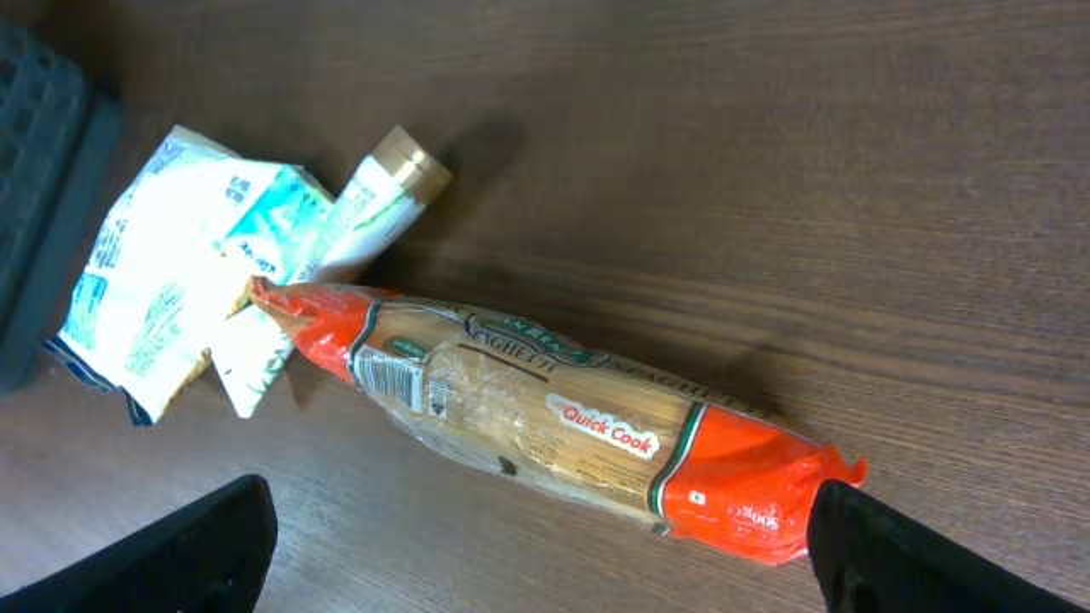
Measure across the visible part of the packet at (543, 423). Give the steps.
Actual span ≈ 6.9 cm
Endpoints: (523, 482), (573, 341)
Apparent span = √((573 − 523)² + (482 − 341)²) = 150 px
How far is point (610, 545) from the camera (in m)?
0.27
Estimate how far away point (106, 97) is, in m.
0.60
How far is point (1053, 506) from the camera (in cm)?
20.5
